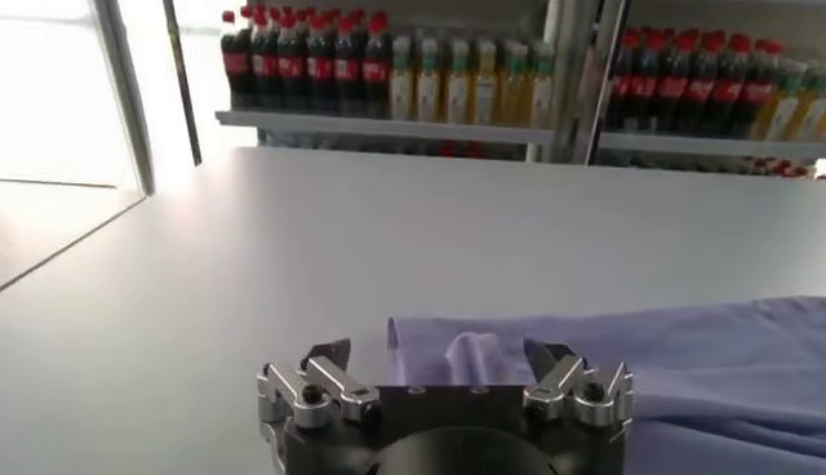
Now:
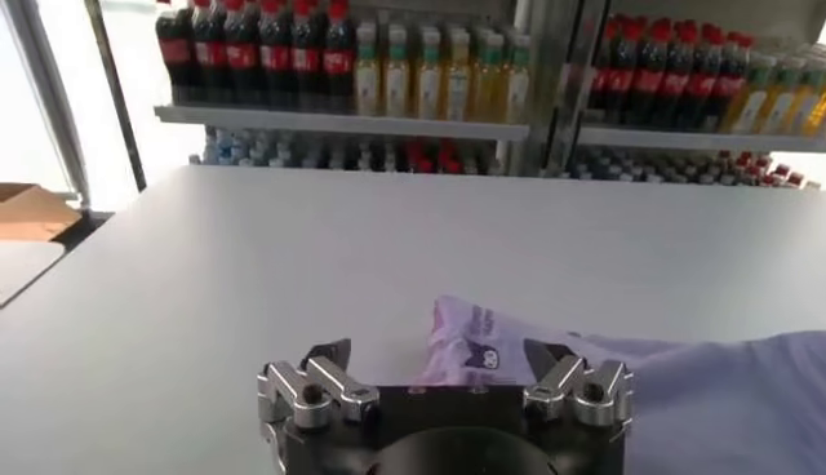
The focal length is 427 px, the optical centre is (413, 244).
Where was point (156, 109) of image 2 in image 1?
[217, 113]
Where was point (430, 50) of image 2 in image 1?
[459, 60]
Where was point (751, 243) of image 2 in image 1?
[732, 215]
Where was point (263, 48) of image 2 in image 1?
[310, 60]
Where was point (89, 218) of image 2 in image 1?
hidden
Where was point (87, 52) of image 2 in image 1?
[162, 70]
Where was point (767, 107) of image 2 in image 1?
[799, 114]
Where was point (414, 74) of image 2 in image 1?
[444, 82]
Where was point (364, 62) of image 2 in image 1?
[398, 71]
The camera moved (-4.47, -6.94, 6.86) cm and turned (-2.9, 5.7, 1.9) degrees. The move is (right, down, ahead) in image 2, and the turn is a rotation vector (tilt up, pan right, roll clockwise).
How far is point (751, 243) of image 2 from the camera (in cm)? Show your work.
Same point in image 1: (732, 215)
Lens distortion: small
Corrected for the turn = (732, 215) rotated by (2.9, -5.7, -1.9) degrees = (670, 187)
Parallax in x = 670 - 751 = -81 px
Pixels from centre = 670 - 413 = 257 px
Depth = (focal length * move right - pixels from centre * move ahead) / parallax = (427 * (-4.47) - 257 * 6.86) / (-81) = (-1908.69 - 1763.02) / (-81) = -3671.71 / (-81) = 45.3 cm
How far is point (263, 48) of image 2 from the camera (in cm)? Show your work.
Same point in image 1: (310, 60)
Lens distortion: small
Corrected for the turn = (310, 60) rotated by (2.9, -5.7, -1.9) degrees = (254, 32)
Parallax in y = 32 - 48 = -16 px
Pixels from centre = 32 - 244 = -212 px
Depth = (focal length * move down - pixels from centre * move ahead) / parallax = (427 * (-6.94) - (-212) * 6.86) / (-16) = (-2963.38 - (-1454.32)) / (-16) = -1509.06 / (-16) = 94.3 cm
